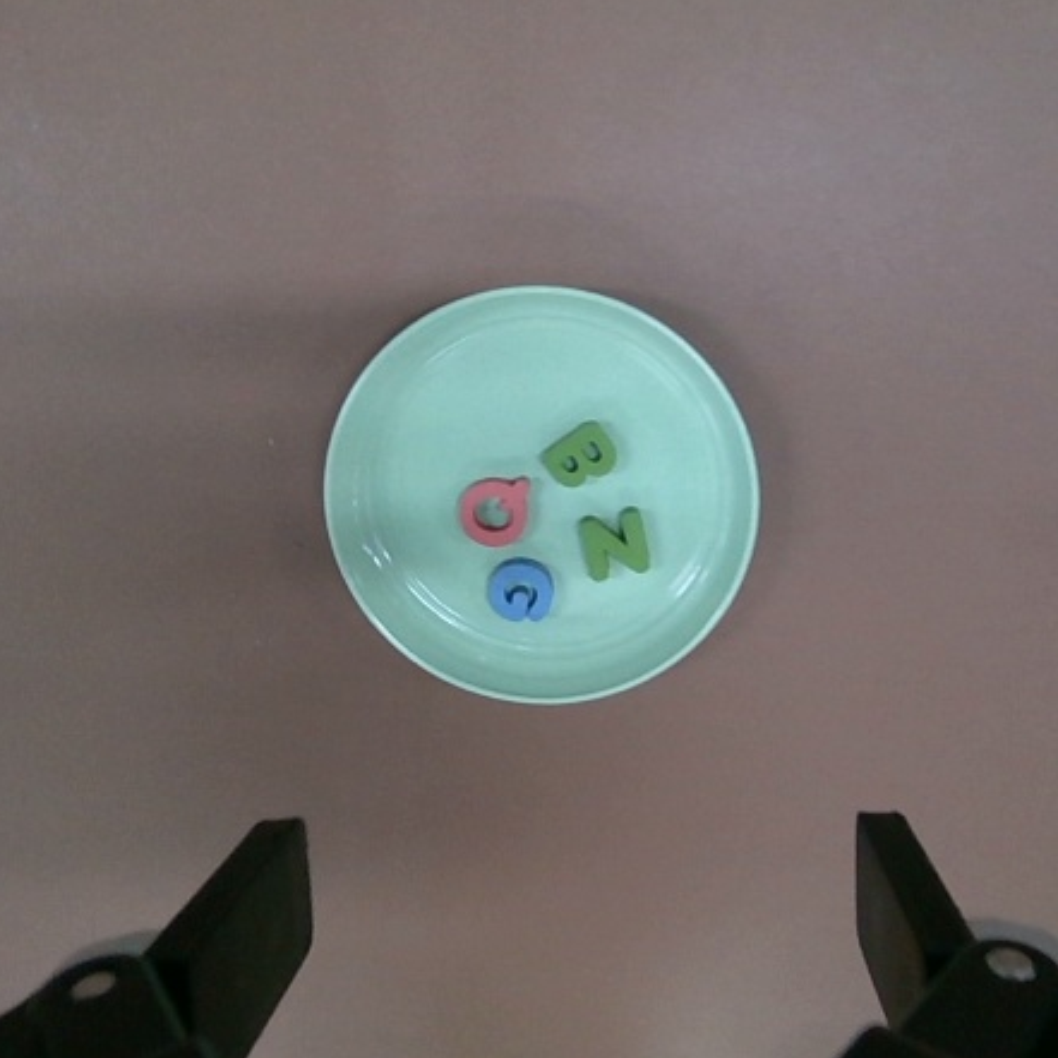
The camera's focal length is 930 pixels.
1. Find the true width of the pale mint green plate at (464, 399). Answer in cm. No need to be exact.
20 centimeters
